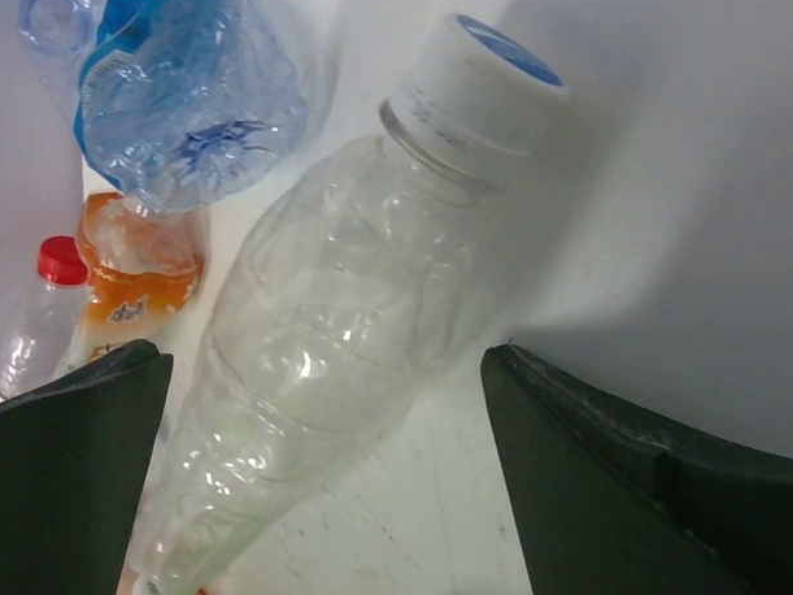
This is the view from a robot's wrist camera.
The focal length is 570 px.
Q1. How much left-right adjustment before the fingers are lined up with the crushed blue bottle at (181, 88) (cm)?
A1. 4.5 cm to the left.

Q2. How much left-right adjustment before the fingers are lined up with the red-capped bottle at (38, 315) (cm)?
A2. 19.1 cm to the left.

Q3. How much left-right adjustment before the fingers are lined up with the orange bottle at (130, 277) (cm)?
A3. 8.3 cm to the left.

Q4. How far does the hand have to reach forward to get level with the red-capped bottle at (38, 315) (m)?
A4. Approximately 0.137 m.

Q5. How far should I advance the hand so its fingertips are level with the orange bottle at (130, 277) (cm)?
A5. Approx. 7.2 cm.

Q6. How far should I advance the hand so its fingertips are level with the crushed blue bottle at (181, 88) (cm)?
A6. 7.8 cm ahead.

